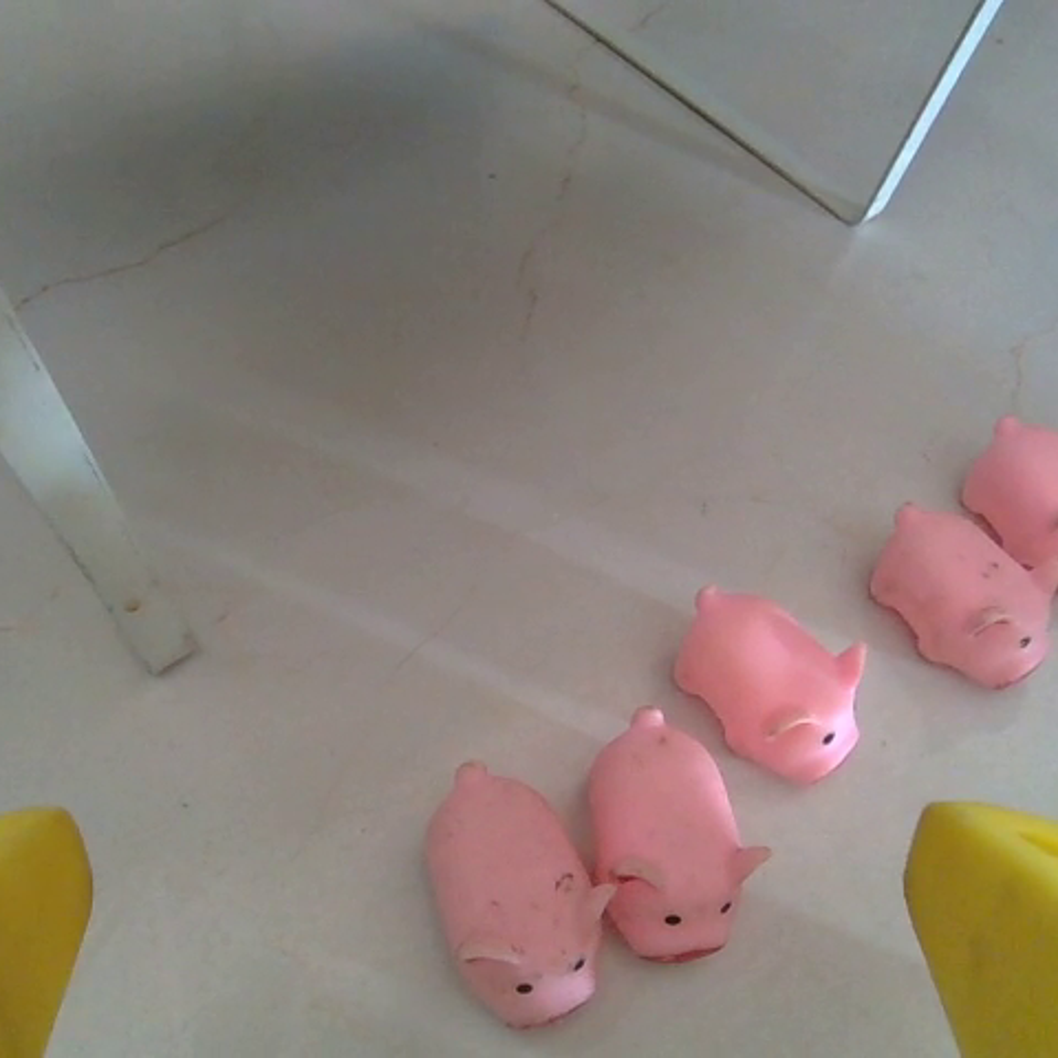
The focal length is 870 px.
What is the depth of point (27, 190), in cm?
29.0
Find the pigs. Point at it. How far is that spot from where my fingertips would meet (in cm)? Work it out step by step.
Where the fingertips would meet: pixel (496, 850), depth ≈ 9.4 cm
Pigs: pixel (657, 838), depth ≈ 17.2 cm
Forward = object depth - fingertip depth = 17.2 - 9.4 = 7.8 cm
Right of the fingertips ≈ 3.4 cm
Down from the fingertips ≈ 2.7 cm
Distance = √(forward² + right² + down²) = √(7.8² + 3.4² + 2.7²) = 8.9 cm
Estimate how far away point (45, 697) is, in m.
0.202
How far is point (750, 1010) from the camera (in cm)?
18.0
